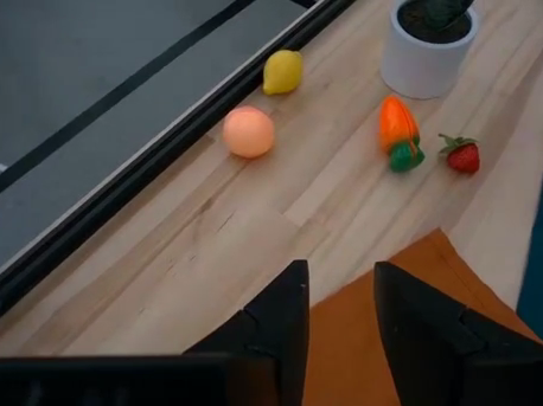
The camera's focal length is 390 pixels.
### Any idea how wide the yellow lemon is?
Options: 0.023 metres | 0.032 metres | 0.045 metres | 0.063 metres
0.045 metres

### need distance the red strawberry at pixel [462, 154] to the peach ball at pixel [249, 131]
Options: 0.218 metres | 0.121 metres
0.218 metres

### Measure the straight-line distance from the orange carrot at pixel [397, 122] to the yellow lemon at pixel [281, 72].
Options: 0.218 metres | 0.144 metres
0.144 metres

